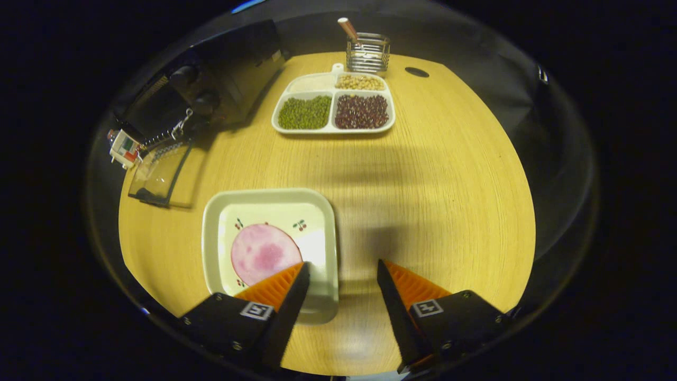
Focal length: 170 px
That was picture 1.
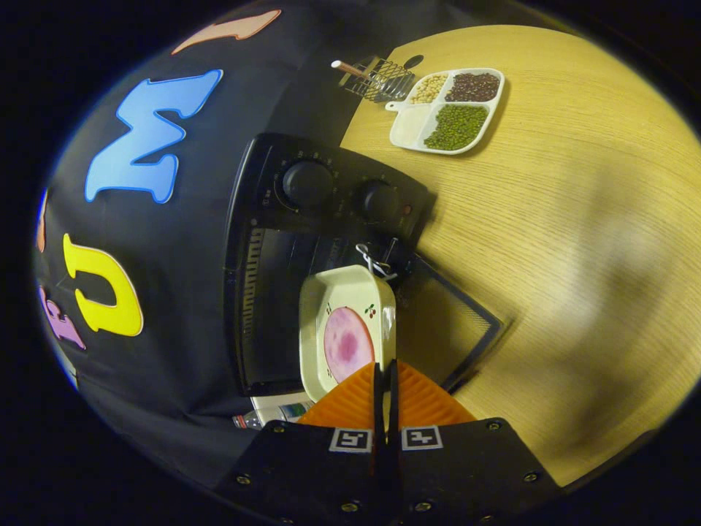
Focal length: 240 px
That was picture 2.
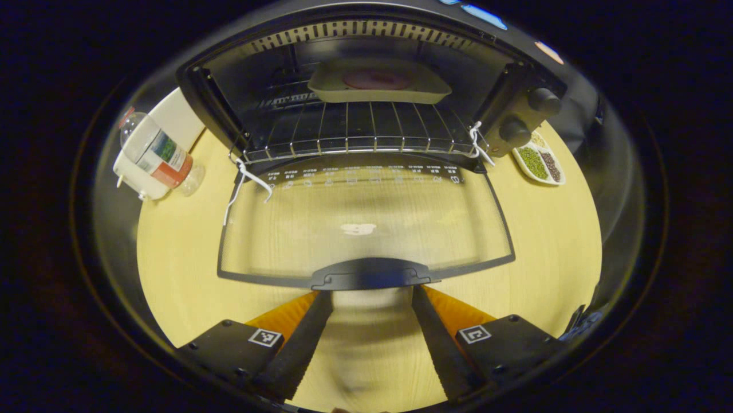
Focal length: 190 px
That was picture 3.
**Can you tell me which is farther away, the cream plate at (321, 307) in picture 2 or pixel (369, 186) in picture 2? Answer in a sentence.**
As for the cream plate at (321, 307) in picture 2 and pixel (369, 186) in picture 2, the farther away is the cream plate at (321, 307) in picture 2.

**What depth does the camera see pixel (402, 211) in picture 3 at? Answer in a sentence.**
The range from the camera to pixel (402, 211) in picture 3 is 184 millimeters.

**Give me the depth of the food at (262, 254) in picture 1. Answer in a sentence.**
Relative to the camera, the food at (262, 254) in picture 1 sits at a depth of 142 millimeters.

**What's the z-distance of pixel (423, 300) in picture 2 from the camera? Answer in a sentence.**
Seen from the camera, pixel (423, 300) in picture 2 lies at a depth of 219 millimeters.

